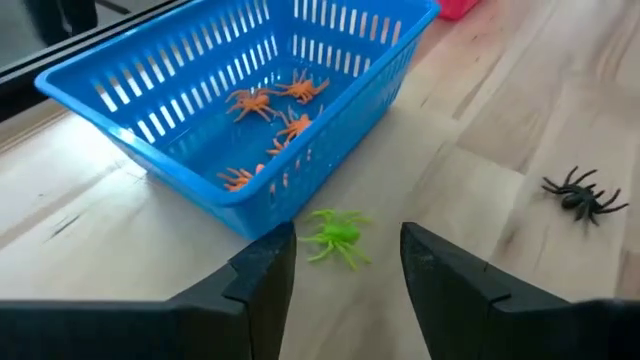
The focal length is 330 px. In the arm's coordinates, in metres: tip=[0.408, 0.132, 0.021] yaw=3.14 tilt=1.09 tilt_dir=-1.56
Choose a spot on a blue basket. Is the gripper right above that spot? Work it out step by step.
Blue basket: pixel (330, 119)
Going straight down, the gripper lands at: (348, 279)
Gap right in the picture ≈ -0.007 m
Gap up in the picture ≈ 0.031 m
Picture right, in the arm's axes = (cos(yaw), sin(yaw)) = (cos(3.14), sin(3.14)) = (-1.000, 0.002)
Picture up, in the arm's axes = (-sin(yaw), cos(yaw)) = (-0.002, -1.000)
Move = gap right × picture right + gap up × picture up = -0.007 × (-1.000, 0.002) + 0.031 × (-0.002, -1.000) = (0.007, -0.031) m
New position = tip + move = (0.408, 0.132) + (0.007, -0.031) = (0.415, 0.101) m
Length of the move = √(0.007² + (-0.031)²) = 0.032 m
Lined up (within 0.02 m)? 0.032 ≥ 0.02, so no
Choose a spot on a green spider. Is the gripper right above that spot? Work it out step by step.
Green spider: pixel (336, 237)
Going straight down, the gripper lands at: (348, 279)
Gap right in the picture ≈ -0.005 m
Gap up in the picture ≈ 0.018 m
Picture right, in the arm's axes = (cos(yaw), sin(yaw)) = (cos(3.14), sin(3.14)) = (-1.000, 0.002)
Picture up, in the arm's axes = (-sin(yaw), cos(yaw)) = (-0.002, -1.000)
Move = gap right × picture right + gap up × picture up = -0.005 × (-1.000, 0.002) + 0.018 × (-0.002, -1.000) = (0.005, -0.018) m
New position = tip + move = (0.408, 0.132) + (0.005, -0.018) = (0.413, 0.114) m
Length of the move = √(0.005² + (-0.018)²) = 0.019 m
Lined up (within 0.02 m)? 0.019 < 0.02, so yes
